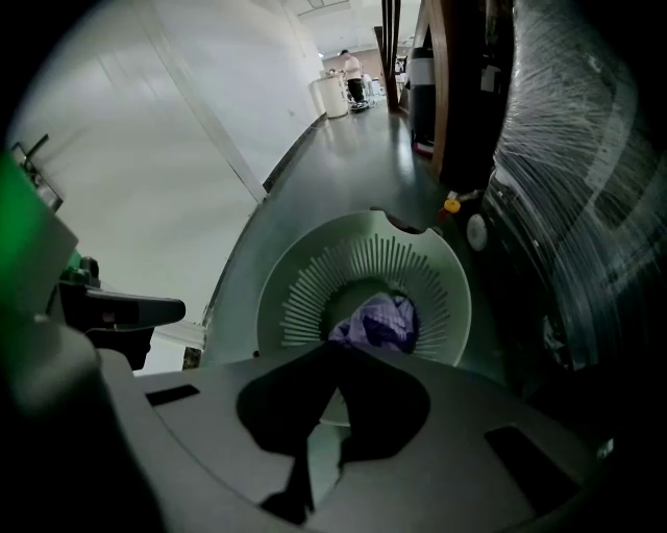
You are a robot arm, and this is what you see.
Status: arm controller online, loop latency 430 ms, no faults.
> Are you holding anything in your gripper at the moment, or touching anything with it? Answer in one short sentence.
I can't tell for certain, because my dark gripper tips overlap the near edge of the basket and cloth in this view.
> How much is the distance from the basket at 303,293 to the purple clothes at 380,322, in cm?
20.6
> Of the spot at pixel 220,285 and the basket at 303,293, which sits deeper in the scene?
spot at pixel 220,285
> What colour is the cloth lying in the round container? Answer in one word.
Purple
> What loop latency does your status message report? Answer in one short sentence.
The reported loop latency is 430 ms.
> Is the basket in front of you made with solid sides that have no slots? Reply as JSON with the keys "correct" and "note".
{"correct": false, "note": "The basket's sides have rows of slots in them."}
